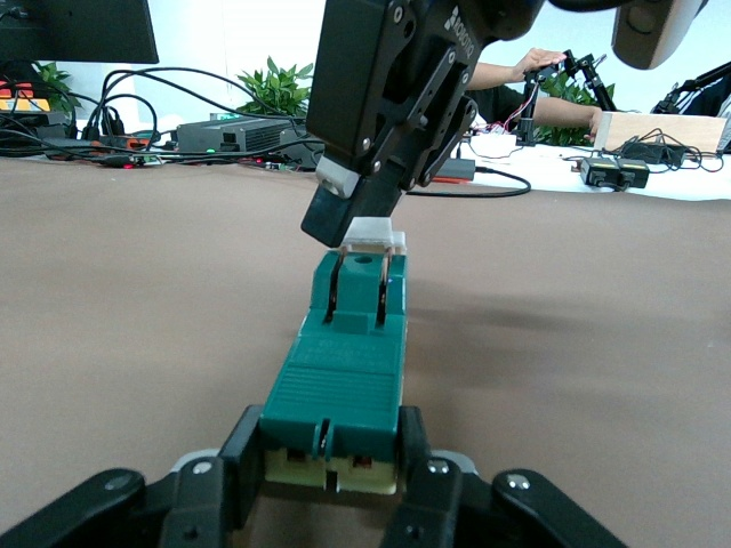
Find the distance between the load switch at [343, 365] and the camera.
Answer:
Close to 161 mm.
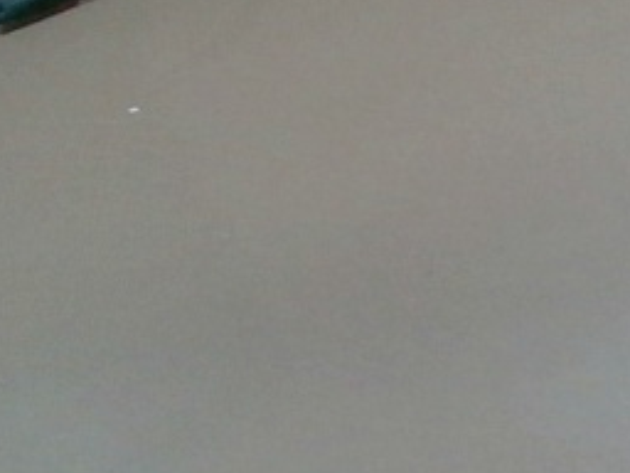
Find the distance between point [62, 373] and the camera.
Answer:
Close to 531 mm.
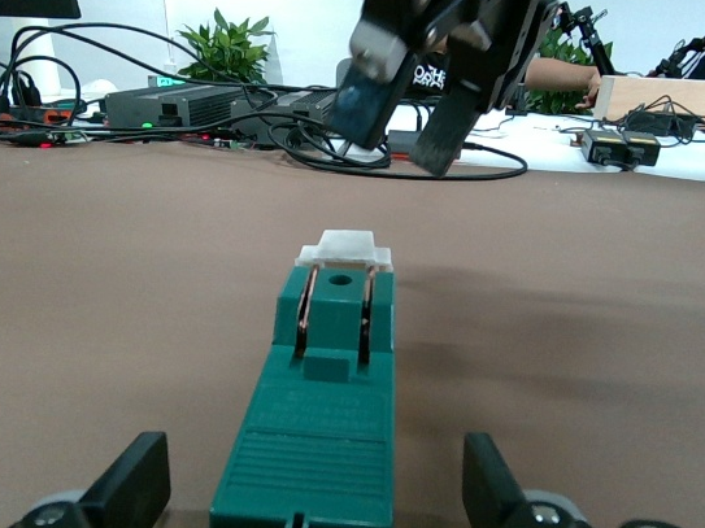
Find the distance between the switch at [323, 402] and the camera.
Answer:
Close to 149 mm.
